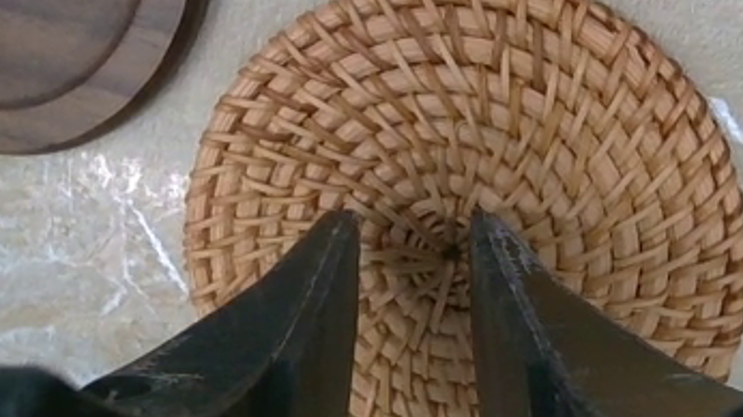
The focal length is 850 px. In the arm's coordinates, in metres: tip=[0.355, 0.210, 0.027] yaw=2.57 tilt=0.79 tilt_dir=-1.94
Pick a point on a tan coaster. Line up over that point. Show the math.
Tan coaster: at (417, 104)
Where the gripper would land: (418, 222)
Gap right in the picture ≈ 0.000 m
Gap up in the picture ≈ 0.022 m
Picture right, in the arm's axes = (cos(yaw), sin(yaw)) = (cos(2.57), sin(2.57)) = (-0.841, 0.541)
Picture up, in the arm's axes = (-sin(yaw), cos(yaw)) = (-0.541, -0.841)
Move = gap right × picture right + gap up × picture up = 0.000 × (-0.841, 0.541) + 0.022 × (-0.541, -0.841) = (-0.012, -0.019) m
Goal = tip + move = (0.355, 0.210) + (-0.012, -0.019) = (0.343, 0.191) m
Distance to move = √((-0.012)² + (-0.019)²) = 0.022 m
Lined up before moving (within 0.02 m)? 0.022 ≥ 0.02, so no
